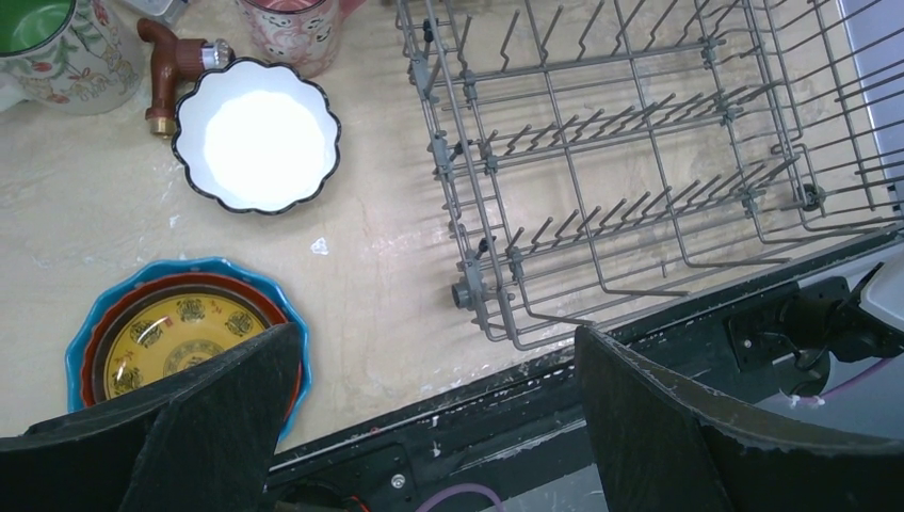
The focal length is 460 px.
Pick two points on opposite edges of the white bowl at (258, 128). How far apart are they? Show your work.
Actual size: about 13.6 cm
Opposite edges: (177, 125), (338, 148)
Size in pixels = sqrt((338 - 177)^2 + (148 - 125)^2) = 163 px
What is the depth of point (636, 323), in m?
0.538
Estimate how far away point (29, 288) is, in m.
0.396
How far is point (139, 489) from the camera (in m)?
0.073
